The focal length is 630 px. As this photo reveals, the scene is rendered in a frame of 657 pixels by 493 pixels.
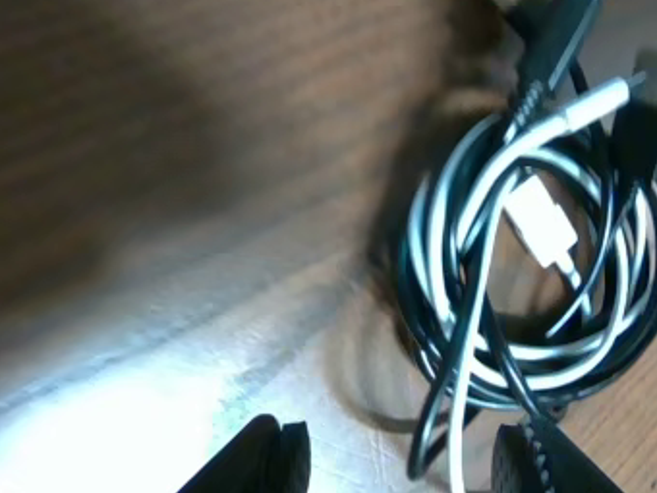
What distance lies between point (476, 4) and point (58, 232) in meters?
0.111

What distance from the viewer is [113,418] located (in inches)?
5.04

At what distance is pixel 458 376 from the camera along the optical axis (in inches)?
5.69

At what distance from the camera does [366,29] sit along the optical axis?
14.3 cm

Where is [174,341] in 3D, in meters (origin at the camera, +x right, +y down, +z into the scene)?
(-0.031, 0.019, 0.132)

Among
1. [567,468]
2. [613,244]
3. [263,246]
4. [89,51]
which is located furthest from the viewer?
[613,244]

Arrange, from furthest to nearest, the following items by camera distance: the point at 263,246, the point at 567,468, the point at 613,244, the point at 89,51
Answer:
the point at 613,244, the point at 263,246, the point at 89,51, the point at 567,468

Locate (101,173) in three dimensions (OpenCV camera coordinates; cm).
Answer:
(-4.1, -1.4, 12.1)

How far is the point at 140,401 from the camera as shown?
13.0 centimetres

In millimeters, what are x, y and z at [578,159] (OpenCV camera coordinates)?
(66, -23, 159)

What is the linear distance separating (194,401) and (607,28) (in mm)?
158

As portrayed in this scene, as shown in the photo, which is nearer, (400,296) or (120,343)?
(120,343)

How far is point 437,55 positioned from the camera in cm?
15.3

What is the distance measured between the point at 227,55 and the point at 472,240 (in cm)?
6.8

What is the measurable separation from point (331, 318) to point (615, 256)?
84mm

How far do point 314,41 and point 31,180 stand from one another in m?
0.062

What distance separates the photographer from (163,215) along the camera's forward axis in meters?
0.127

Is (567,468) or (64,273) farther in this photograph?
(64,273)

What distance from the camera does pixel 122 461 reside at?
0.428ft

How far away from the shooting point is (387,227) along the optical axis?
0.503ft

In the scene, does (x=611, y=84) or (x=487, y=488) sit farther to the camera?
(x=487, y=488)

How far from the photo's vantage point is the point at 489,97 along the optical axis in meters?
0.163

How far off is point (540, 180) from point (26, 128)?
12.7 centimetres
